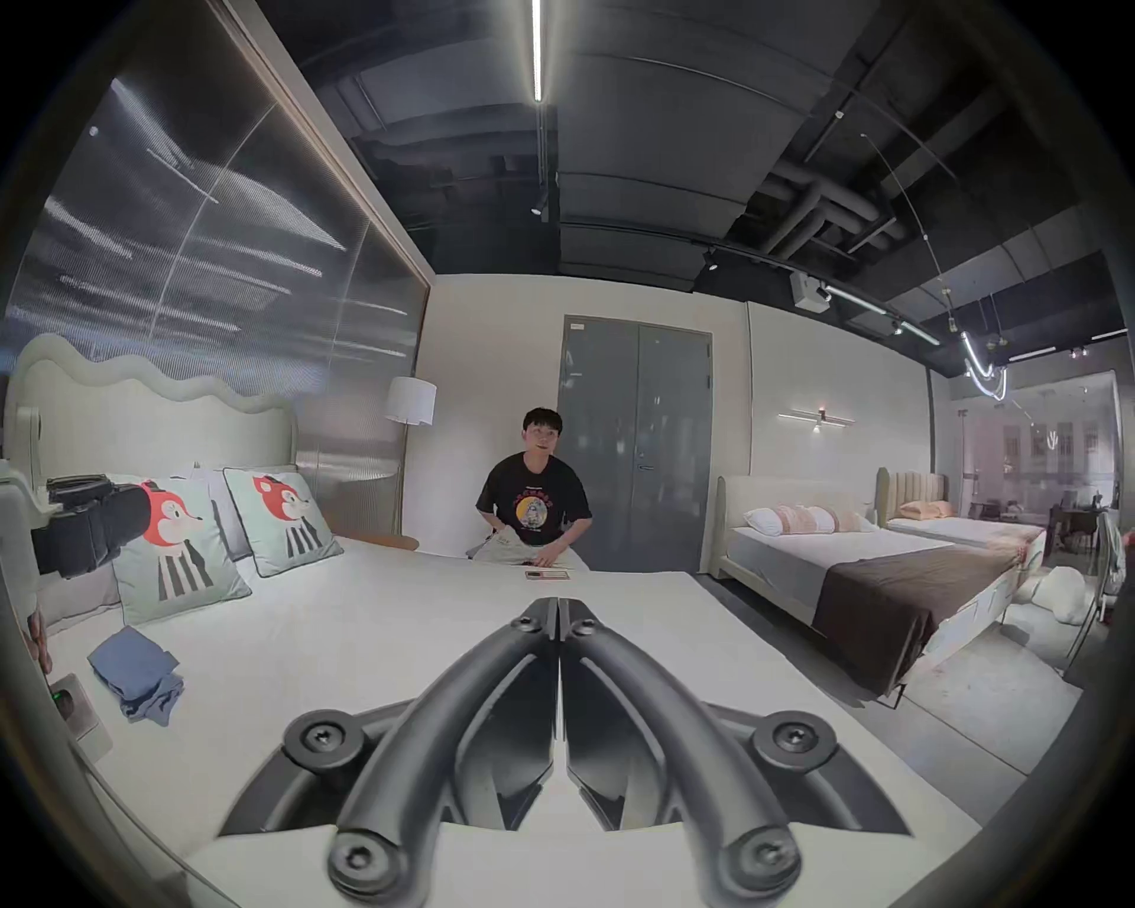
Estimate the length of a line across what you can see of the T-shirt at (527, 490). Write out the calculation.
Physical span ≈ 49.8 cm
Endpoints: (494, 467), (572, 522)
Span in the image = √((572 − 494)² + (522 − 467)²) = 95 px
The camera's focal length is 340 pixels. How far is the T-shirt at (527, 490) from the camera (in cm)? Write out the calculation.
Distance from the camera = focal length × physical span ÷ span in the image = 340 × 49.8 ÷ 95 = 178.2 cm
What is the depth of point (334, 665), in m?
0.47
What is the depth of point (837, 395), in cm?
298.1
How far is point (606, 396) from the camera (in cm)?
294.9
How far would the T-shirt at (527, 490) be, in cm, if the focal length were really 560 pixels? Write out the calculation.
Distance from the camera = focal length × physical span ÷ span in the image = 560 × 49.8 ÷ 95 = 293.6 cm
